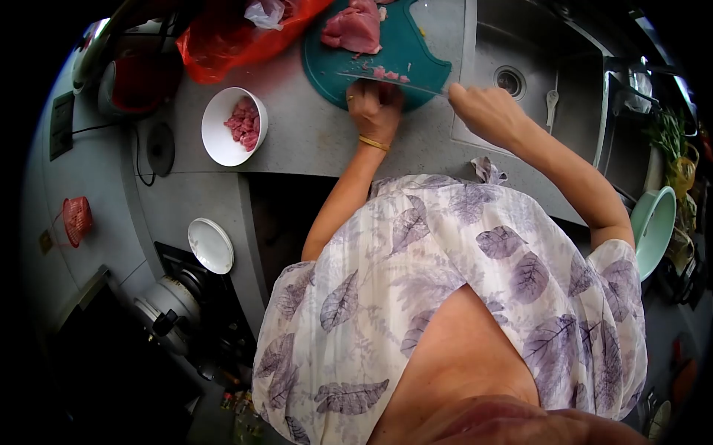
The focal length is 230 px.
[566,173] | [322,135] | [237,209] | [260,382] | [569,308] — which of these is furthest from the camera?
[237,209]

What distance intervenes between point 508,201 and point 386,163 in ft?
0.862

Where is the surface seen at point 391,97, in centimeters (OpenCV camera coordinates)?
(3.1, -22.6, 31.7)

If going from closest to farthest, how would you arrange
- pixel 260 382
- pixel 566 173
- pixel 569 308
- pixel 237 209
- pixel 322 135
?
pixel 569 308 < pixel 260 382 < pixel 566 173 < pixel 322 135 < pixel 237 209

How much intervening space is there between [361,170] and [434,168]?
0.151m

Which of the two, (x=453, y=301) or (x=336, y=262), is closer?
(x=453, y=301)

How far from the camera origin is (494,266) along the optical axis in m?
0.171

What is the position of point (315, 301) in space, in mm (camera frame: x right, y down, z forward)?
(-48, 54, 189)

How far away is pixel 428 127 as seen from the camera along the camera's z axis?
0.374 metres

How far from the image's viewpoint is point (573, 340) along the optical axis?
0.106m

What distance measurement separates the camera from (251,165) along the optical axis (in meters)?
0.438

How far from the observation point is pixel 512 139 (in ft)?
0.719

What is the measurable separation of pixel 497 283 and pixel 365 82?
0.321 m

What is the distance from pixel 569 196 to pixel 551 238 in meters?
0.109

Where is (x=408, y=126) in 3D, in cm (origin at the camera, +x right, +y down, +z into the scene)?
(6.5, -20.2, 37.7)

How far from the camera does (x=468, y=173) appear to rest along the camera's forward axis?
412 mm

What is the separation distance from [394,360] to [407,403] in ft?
0.106

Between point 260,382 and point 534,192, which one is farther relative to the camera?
point 534,192

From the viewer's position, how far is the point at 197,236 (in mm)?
535

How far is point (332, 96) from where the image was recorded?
1.157 feet

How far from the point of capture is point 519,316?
141 mm

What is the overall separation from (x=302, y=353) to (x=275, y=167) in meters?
0.396

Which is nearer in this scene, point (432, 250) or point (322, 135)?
point (432, 250)
